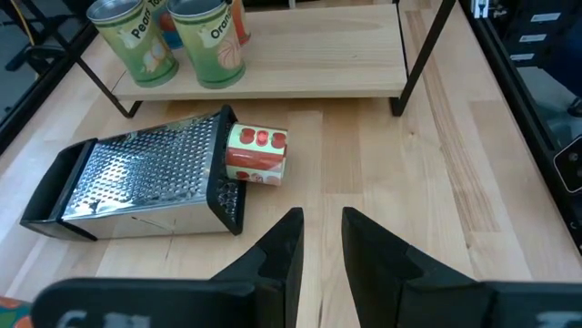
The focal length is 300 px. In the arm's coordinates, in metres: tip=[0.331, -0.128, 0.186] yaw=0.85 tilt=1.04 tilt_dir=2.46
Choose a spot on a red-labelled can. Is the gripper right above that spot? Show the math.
Red-labelled can: pixel (258, 154)
Where the gripper would land: (321, 327)
Gap right in the picture: about -0.054 m
Gap up in the picture: about 0.144 m
Picture right, in the arm's axes = (cos(yaw), sin(yaw)) = (cos(0.85), sin(0.85)) = (0.660, 0.751)
Picture up, in the arm's axes = (-sin(yaw), cos(yaw)) = (-0.751, 0.660)
Move = gap right * picture right + gap up * picture up = -0.054 * (0.660, 0.751) + 0.144 * (-0.751, 0.660) = (-0.144, 0.054) m
Goal = tip + move = (0.331, -0.128) + (-0.144, 0.054) = (0.187, -0.074) m
Distance to move = sqrt((-0.144)^2 + 0.054^2) = 0.154 m
Lined up (within 0.02 m)? 0.154 >= 0.02, so no
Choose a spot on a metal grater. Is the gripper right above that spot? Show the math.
Metal grater: pixel (136, 178)
Where the gripper would land: (321, 327)
Gap right in the picture: about -0.178 m
Gap up in the picture: about 0.123 m
Picture right, in the arm's axes = (cos(yaw), sin(yaw)) = (cos(0.85), sin(0.85)) = (0.660, 0.751)
Picture up, in the arm's axes = (-sin(yaw), cos(yaw)) = (-0.751, 0.660)
Move = gap right * picture right + gap up * picture up = -0.178 * (0.660, 0.751) + 0.123 * (-0.751, 0.660) = (-0.210, -0.052) m
Goal = tip + move = (0.331, -0.128) + (-0.210, -0.052) = (0.121, -0.180) m
Distance to move = sqrt((-0.210)^2 + (-0.052)^2) = 0.216 m
Lined up (within 0.02 m)? 0.216 >= 0.02, so no
